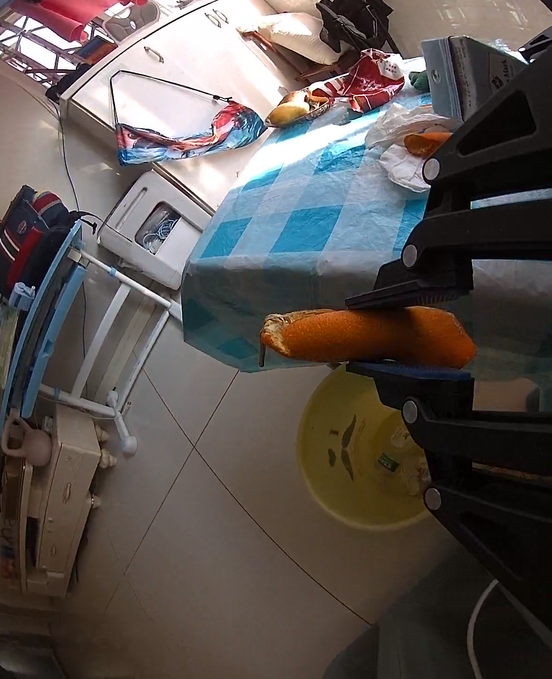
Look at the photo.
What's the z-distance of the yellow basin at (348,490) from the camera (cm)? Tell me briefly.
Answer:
Depth: 36.9 centimetres.
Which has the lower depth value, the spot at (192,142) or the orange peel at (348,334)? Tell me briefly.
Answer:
The orange peel at (348,334) is closest.
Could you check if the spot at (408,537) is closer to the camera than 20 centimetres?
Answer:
Nope
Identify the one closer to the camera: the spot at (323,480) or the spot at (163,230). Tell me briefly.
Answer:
Looks like the spot at (323,480).
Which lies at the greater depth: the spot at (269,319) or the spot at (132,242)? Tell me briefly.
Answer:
The spot at (132,242) is farther.
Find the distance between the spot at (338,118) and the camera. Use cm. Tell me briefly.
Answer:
30.5 centimetres or so.
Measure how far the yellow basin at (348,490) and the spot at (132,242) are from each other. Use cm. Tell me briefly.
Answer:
About 108.2 centimetres, straight-line.
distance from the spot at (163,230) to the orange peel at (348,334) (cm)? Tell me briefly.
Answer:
Estimated: 117.1 centimetres.
